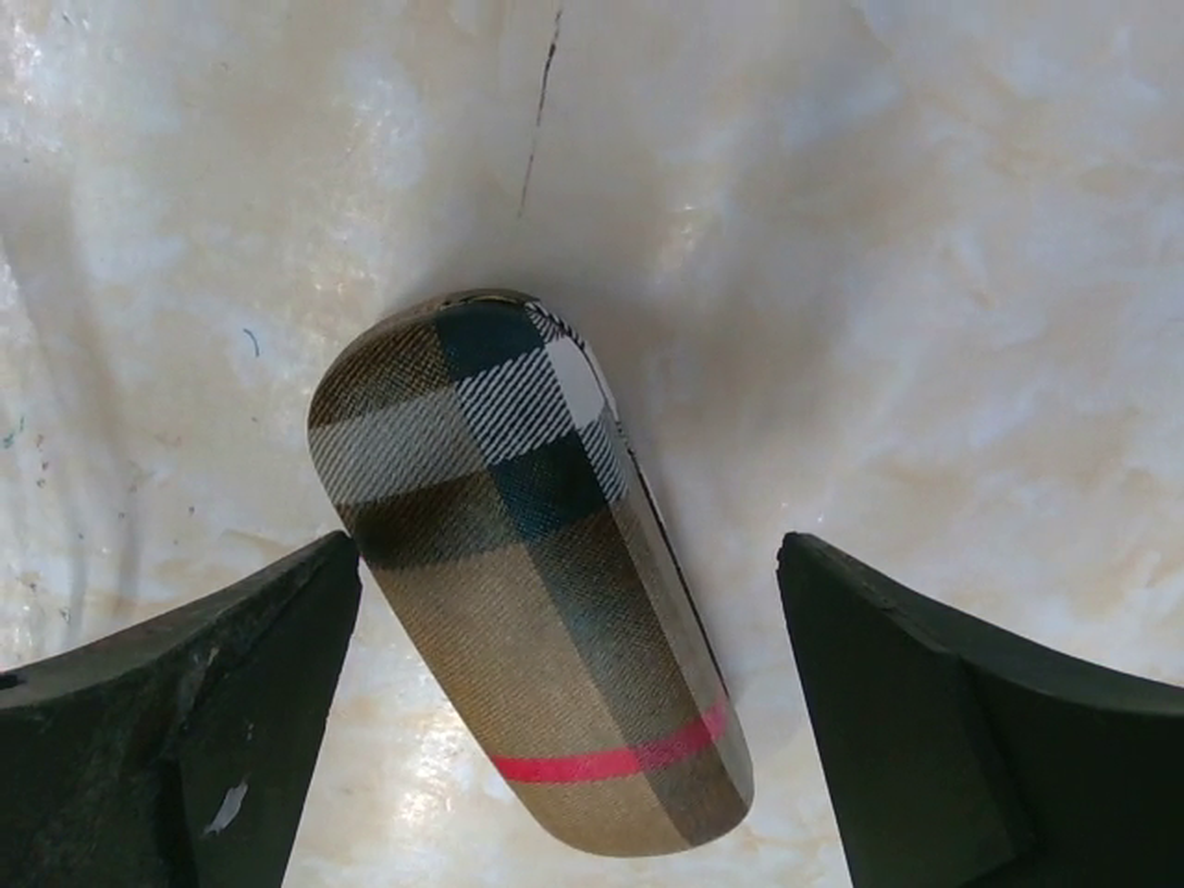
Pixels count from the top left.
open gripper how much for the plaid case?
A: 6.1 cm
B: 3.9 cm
A
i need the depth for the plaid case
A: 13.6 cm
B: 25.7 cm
A
